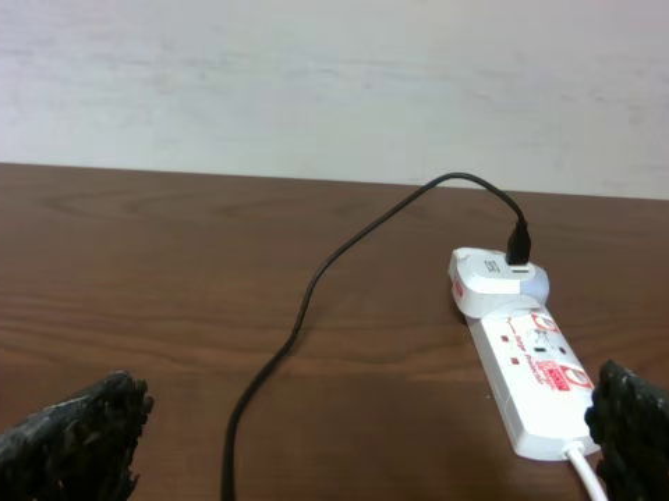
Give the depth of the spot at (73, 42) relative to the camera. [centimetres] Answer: 53.4
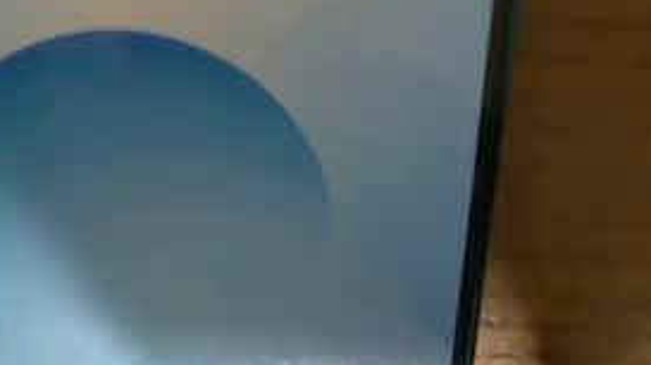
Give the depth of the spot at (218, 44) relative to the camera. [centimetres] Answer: 7.2
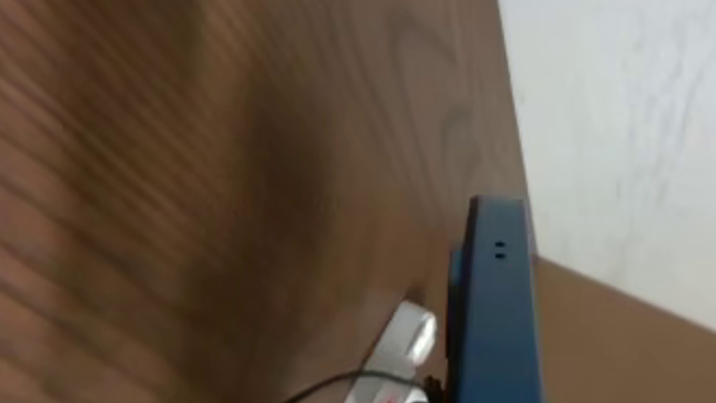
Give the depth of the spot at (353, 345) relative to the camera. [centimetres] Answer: 56.1
